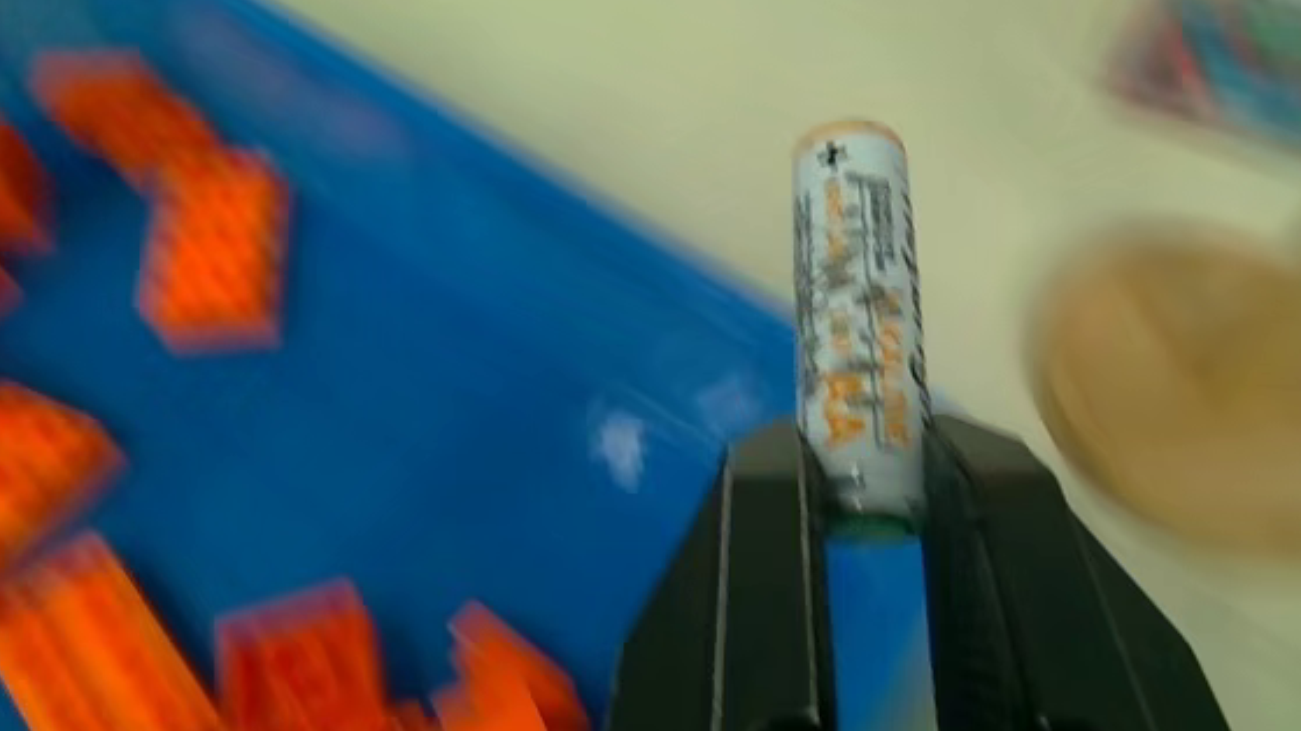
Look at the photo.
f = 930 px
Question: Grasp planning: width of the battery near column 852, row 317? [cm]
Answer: About 1.4 cm.

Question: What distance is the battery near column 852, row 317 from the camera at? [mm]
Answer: About 101 mm.

